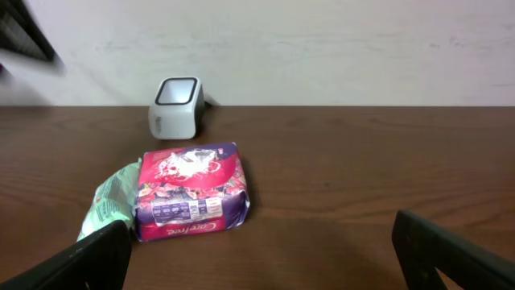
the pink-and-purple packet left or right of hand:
Left.
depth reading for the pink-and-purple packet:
0.28m.
